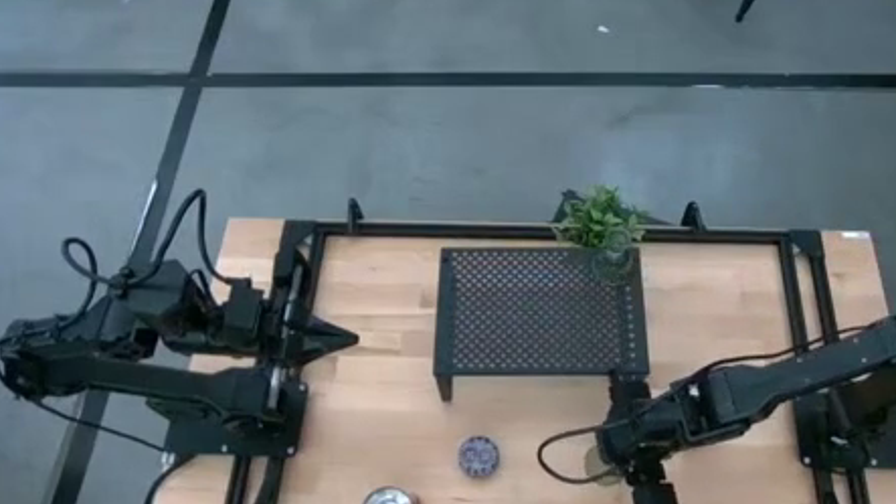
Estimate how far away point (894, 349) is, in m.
0.655
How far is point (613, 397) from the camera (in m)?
0.907
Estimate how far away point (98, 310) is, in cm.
70.8
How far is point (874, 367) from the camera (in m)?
0.671
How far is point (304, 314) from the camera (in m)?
0.708
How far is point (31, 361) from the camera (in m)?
0.770
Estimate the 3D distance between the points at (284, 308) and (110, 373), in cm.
33.8
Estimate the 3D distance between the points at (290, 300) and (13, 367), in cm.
37.6
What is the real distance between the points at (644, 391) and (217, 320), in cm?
55.0
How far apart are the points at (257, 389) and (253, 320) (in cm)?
7.5
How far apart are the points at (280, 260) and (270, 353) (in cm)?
10.8
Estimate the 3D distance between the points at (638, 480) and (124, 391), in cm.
71.1
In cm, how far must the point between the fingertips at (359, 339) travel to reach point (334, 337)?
2.9
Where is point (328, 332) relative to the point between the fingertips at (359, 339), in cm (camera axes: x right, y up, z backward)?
-3.2, 0.7, 0.5
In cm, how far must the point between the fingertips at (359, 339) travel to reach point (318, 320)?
4.8
